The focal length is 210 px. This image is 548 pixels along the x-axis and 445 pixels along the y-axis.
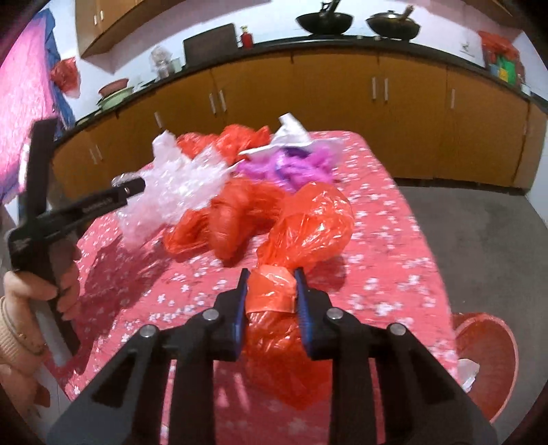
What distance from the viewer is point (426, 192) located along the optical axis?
942mm

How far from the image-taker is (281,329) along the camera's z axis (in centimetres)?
8.9

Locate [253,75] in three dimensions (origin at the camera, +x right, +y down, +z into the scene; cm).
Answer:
(-8.7, -66.3, 77.1)

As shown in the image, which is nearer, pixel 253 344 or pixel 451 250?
pixel 253 344

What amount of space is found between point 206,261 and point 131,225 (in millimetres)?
120

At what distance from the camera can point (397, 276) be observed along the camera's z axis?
0.15m

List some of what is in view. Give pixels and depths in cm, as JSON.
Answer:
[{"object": "orange plastic bag", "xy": [308, 223], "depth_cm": 12.0}]

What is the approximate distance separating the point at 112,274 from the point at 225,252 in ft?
0.56

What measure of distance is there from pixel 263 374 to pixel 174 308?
100 mm

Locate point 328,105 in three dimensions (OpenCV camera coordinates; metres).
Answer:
(0.251, -0.531, 0.813)

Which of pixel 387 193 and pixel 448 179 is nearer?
pixel 387 193

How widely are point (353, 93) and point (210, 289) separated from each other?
94.6 centimetres

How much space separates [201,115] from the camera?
937 mm

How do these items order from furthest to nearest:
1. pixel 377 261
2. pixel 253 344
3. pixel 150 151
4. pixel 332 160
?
pixel 150 151 > pixel 332 160 > pixel 377 261 > pixel 253 344

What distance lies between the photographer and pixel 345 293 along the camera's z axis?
0.500ft

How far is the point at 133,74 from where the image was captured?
4.001 ft

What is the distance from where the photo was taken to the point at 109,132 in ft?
3.08

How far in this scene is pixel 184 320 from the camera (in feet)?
0.51
